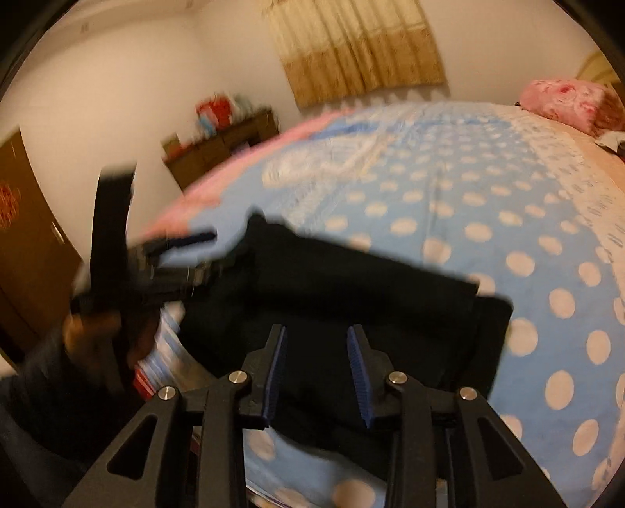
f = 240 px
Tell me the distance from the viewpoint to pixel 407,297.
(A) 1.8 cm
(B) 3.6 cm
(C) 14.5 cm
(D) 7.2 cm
(C) 14.5 cm
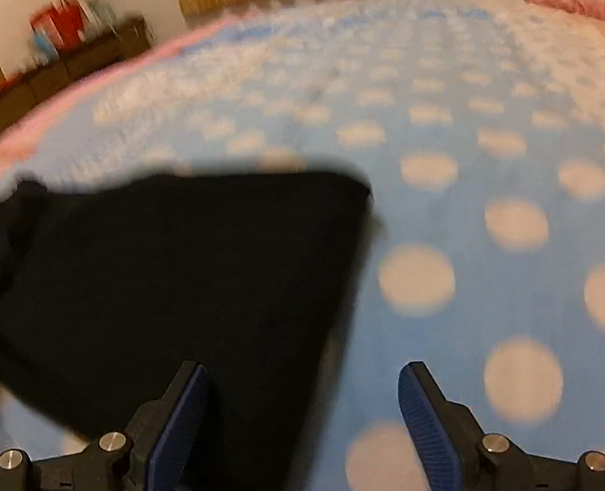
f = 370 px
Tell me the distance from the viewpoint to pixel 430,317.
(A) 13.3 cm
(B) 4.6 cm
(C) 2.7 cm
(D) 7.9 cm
(A) 13.3 cm
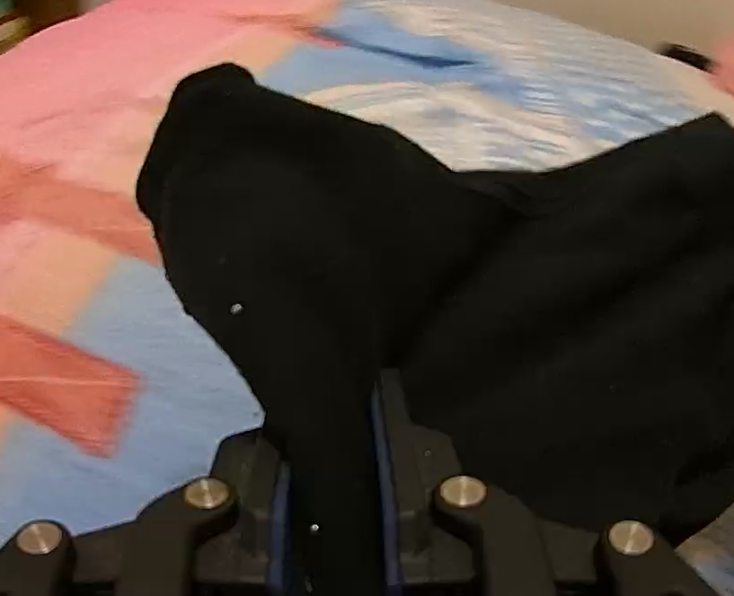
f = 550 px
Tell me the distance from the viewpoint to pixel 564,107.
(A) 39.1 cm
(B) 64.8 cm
(B) 64.8 cm
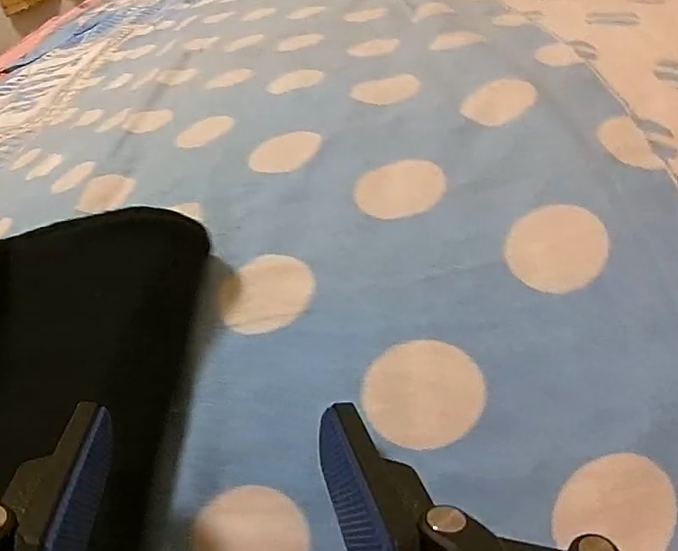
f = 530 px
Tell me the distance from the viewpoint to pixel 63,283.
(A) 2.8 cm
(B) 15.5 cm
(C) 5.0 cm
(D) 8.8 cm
(B) 15.5 cm
